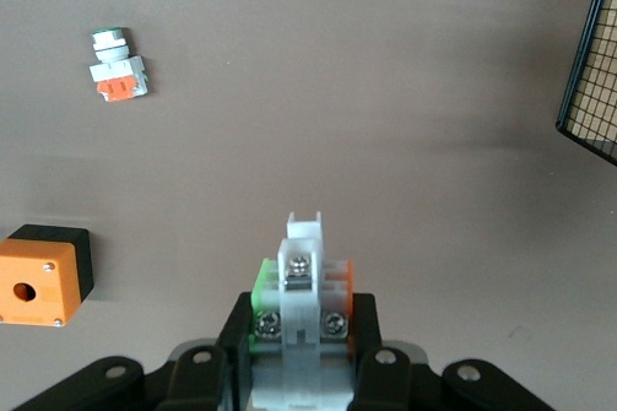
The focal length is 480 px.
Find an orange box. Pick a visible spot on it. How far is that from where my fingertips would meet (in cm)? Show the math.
Where the fingertips would meet: pixel (305, 337), depth ≈ 16.4 cm
Orange box: pixel (38, 269), depth ≈ 44.7 cm
Forward = object depth − fingertip depth = 44.7 − 16.4 = 28.3 cm
Right of the fingertips ≈ -27.1 cm
Down from the fingertips ≈ 4.4 cm
Straight-line distance = √(forward² + right² + down²) = √(28.3² + (-27.1)² + 4.4²) = 39.4 cm
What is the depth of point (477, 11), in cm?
43.3
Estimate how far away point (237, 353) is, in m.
0.12
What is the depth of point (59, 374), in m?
0.57
